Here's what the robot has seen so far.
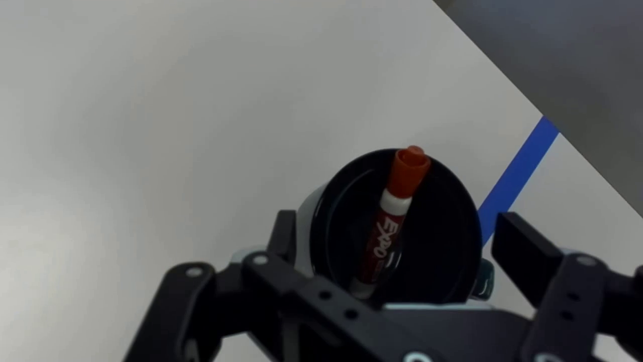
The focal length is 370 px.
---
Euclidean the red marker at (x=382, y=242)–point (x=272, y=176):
9.9 centimetres
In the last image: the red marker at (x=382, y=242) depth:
24.0 centimetres
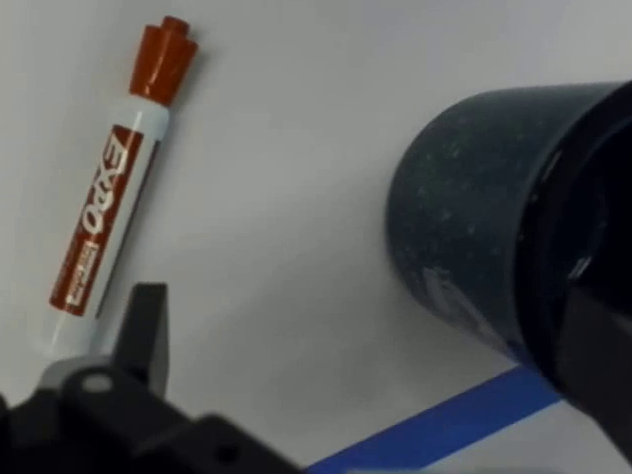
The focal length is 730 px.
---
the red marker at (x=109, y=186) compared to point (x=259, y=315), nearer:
The red marker at (x=109, y=186)
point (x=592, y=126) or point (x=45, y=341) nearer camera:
Point (x=592, y=126)
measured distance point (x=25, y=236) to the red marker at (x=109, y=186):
3.5 centimetres
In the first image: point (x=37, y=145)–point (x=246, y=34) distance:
16.7 centimetres
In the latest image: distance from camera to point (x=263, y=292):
27.3 centimetres
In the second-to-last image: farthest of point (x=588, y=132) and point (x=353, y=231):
Point (x=588, y=132)
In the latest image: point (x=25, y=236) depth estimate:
24.0 centimetres
